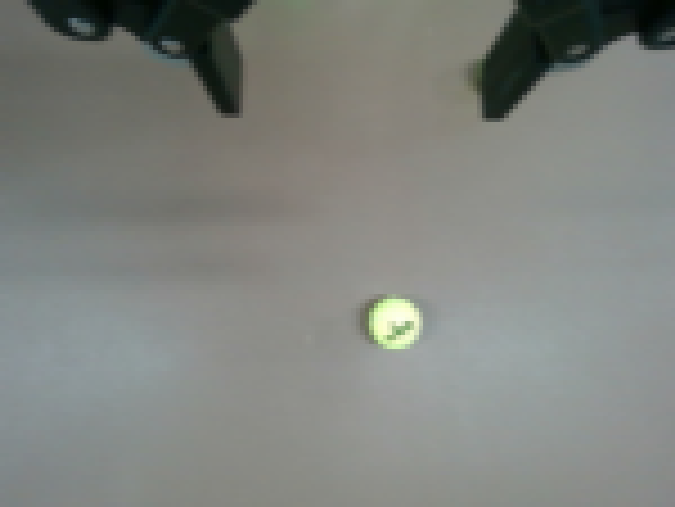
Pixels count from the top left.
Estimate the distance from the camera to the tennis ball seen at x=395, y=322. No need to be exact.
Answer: 21 inches
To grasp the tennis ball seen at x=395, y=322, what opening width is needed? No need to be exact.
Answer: 3 inches
